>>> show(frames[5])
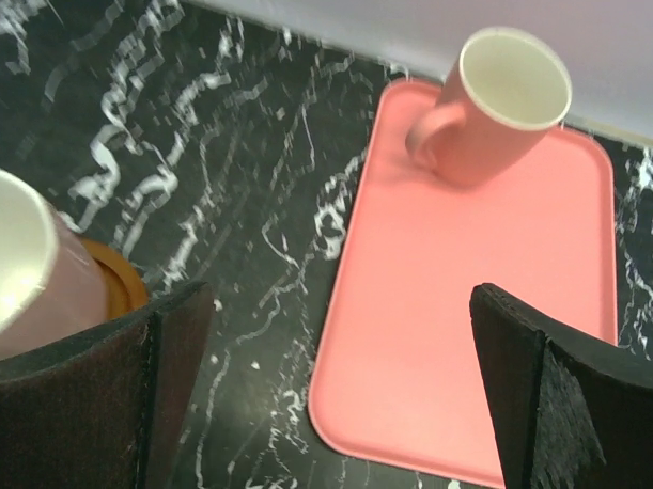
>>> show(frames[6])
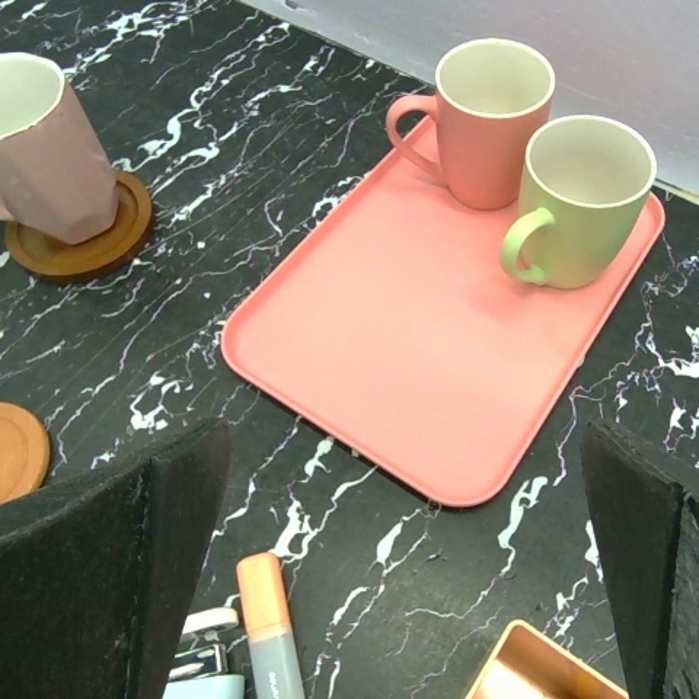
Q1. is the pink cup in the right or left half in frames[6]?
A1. left

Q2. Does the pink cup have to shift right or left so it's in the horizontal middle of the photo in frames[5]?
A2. left

